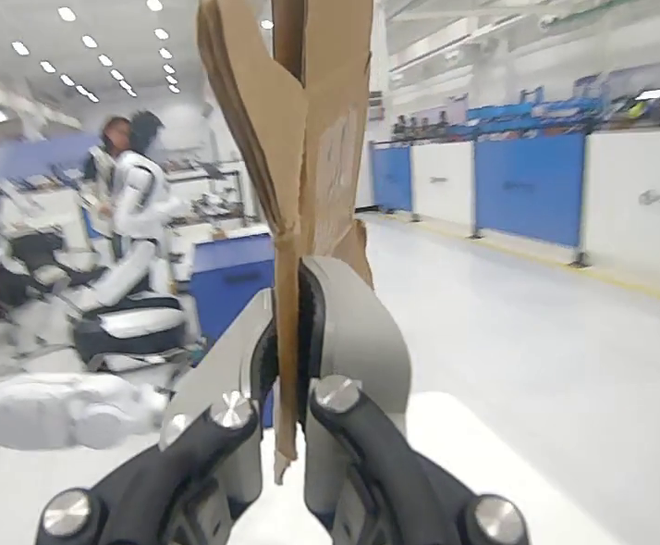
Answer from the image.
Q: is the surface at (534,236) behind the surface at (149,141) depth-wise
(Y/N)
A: Y
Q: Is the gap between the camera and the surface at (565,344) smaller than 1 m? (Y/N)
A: N
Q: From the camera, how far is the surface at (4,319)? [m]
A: approximately 3.58 m
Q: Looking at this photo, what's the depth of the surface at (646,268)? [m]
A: approximately 3.58 m
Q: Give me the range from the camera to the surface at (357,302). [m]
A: approximately 0.11 m
